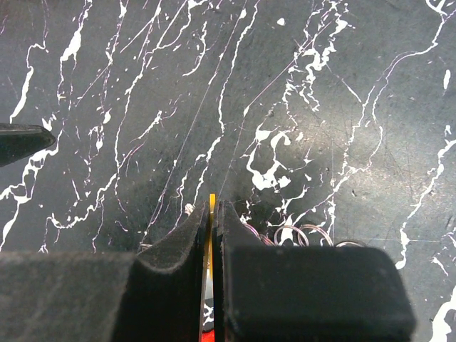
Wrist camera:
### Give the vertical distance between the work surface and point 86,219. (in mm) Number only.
0

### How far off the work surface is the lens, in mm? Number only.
185

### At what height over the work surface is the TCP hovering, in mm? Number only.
45

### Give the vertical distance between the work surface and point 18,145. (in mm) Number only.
72

